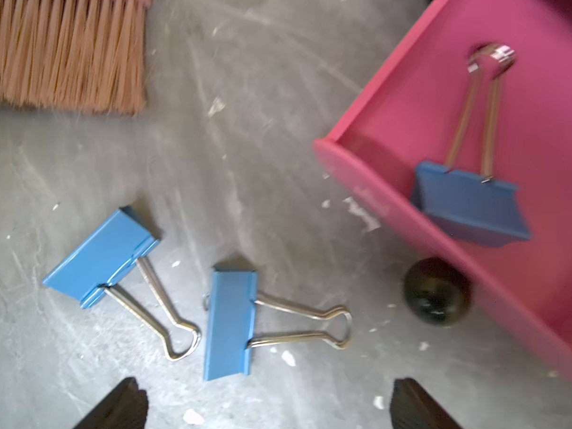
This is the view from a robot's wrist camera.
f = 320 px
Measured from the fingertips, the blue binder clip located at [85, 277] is 12 centimeters away.
